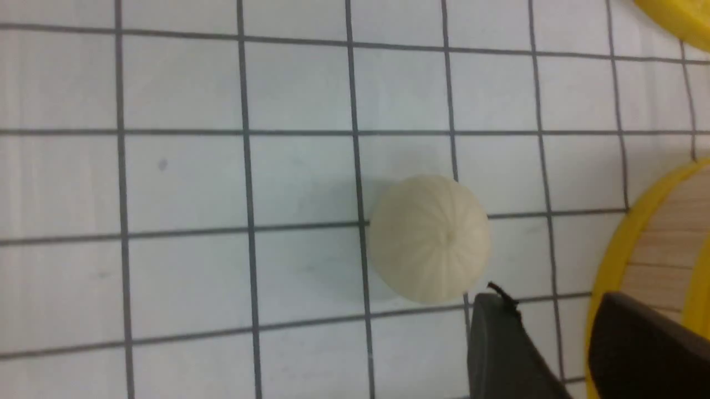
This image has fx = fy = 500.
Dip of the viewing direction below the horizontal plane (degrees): 74 degrees
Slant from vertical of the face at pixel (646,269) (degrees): 4 degrees
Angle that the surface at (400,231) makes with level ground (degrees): 47 degrees
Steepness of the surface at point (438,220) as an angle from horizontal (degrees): 17 degrees
